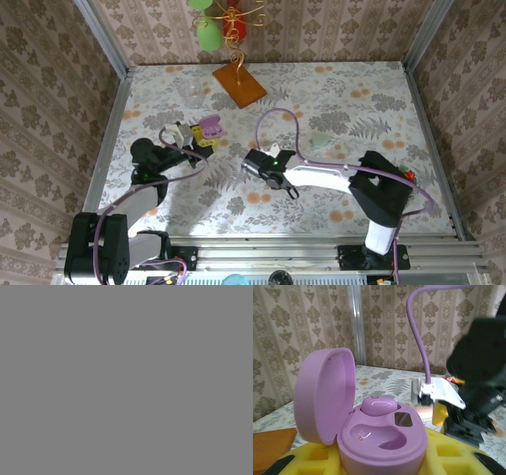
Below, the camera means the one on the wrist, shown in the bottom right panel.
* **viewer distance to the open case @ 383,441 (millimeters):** 68
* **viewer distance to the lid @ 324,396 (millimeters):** 73
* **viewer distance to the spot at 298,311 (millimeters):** 574
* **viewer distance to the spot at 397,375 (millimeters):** 760
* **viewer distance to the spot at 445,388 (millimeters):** 244
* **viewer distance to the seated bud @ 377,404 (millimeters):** 86
